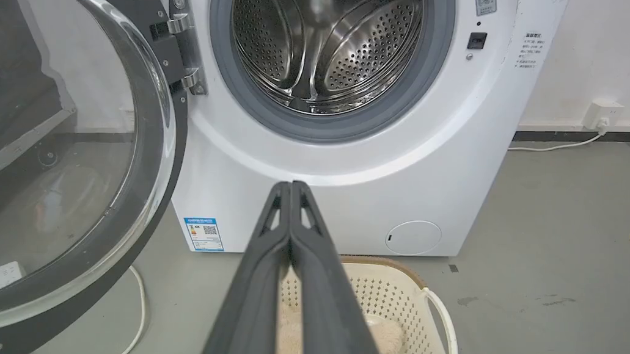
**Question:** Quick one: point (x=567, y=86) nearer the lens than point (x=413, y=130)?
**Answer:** No

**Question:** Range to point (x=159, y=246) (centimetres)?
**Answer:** 72.8 cm

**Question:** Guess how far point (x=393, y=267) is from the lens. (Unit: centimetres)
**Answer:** 51.9 cm

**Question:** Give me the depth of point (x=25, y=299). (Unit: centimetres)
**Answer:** 22.2 cm

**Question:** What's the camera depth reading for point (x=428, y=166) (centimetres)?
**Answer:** 52.7 cm

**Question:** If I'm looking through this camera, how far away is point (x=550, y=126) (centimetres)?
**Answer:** 108.4 cm

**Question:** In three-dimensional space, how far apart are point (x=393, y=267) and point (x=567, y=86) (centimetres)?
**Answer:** 96.8 cm

